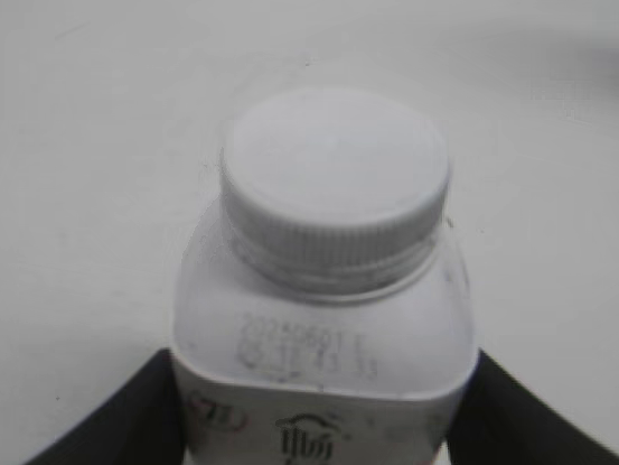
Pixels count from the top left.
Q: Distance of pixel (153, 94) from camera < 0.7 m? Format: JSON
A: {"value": true}
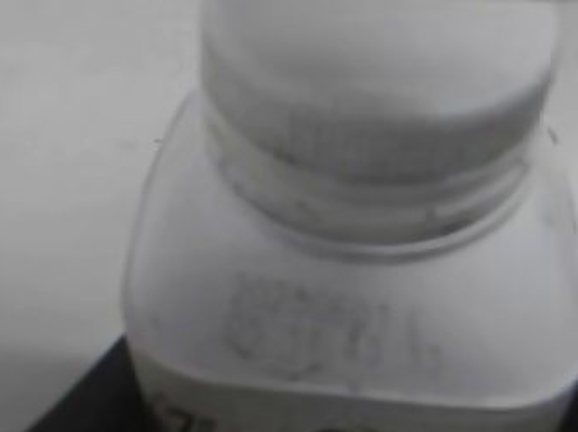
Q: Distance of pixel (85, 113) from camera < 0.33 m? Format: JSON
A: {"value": true}
